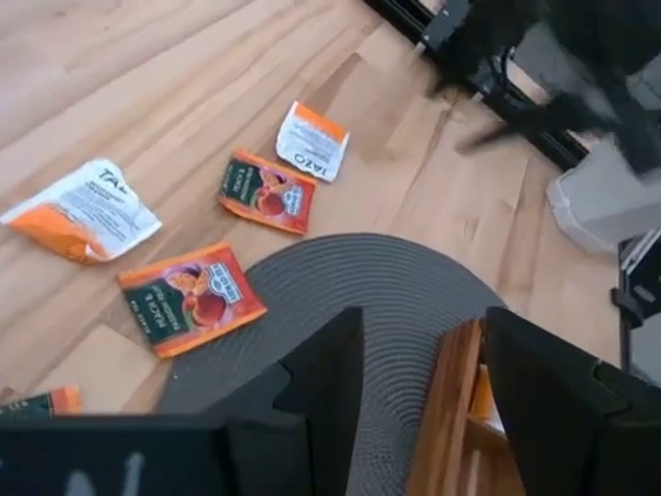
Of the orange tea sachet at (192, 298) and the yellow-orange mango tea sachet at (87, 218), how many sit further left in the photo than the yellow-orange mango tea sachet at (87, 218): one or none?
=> none
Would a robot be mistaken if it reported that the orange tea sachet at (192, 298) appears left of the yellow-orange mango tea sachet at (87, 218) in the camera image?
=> yes
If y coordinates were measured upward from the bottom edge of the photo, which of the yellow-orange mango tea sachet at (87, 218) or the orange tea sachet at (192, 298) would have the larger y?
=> the yellow-orange mango tea sachet
